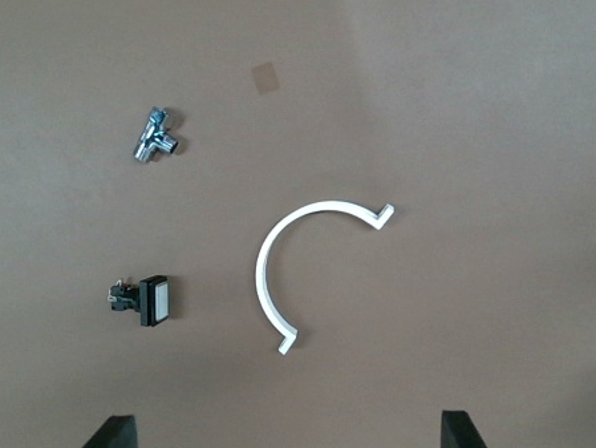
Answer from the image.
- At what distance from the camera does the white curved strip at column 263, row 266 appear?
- I'd estimate 0.55 meters.
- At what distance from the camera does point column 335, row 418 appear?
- I'd estimate 0.59 meters.
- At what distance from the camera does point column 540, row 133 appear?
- I'd estimate 0.53 meters.
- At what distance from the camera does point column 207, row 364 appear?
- I'd estimate 0.59 meters.
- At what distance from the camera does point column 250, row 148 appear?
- I'd estimate 0.56 meters.
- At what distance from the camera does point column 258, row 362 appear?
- I'd estimate 0.59 meters.
